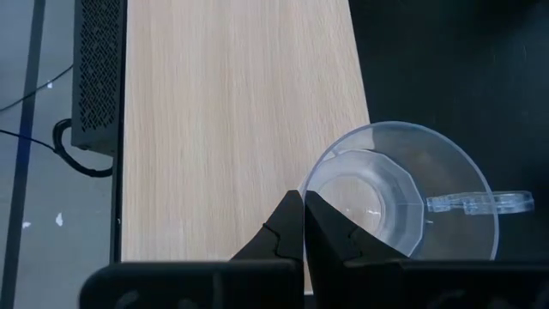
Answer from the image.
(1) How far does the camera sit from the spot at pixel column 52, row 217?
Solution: 123.1 cm
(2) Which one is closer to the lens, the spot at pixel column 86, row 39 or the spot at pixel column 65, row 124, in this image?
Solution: The spot at pixel column 86, row 39
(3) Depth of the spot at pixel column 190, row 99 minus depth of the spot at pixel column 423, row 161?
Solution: 7.7 cm
